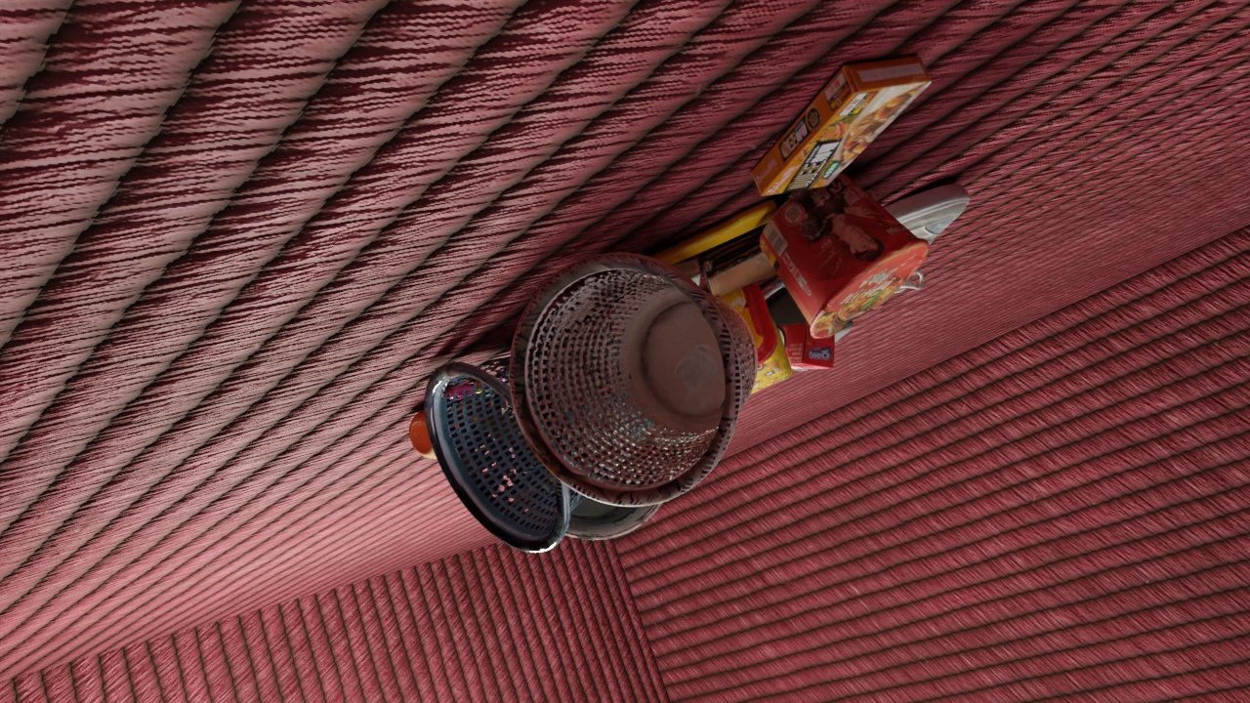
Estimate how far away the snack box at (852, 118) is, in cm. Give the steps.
Edge pixels: (764, 196), (905, 56)
Physical size ~ 16.0 cm
Apparent size = sqrt((905 - 764)**2 + (196 - 56)**2) = 199 px
Focal length ~ 900 px
Distance from the camera = focal length * physical size / apparent size = 900 * 16.0 / 199 = 72.4 cm
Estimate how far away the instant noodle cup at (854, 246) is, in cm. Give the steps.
Edge pixels: (804, 318), (927, 242)
Physical size ~ 13.9 cm
Apparent size = sqrt((927 - 804)**2 + (318 - 242)**2) = 145 px
Distance from the camera = focal length * physical size / apparent size = 900 * 13.9 / 145 = 86.3 cm
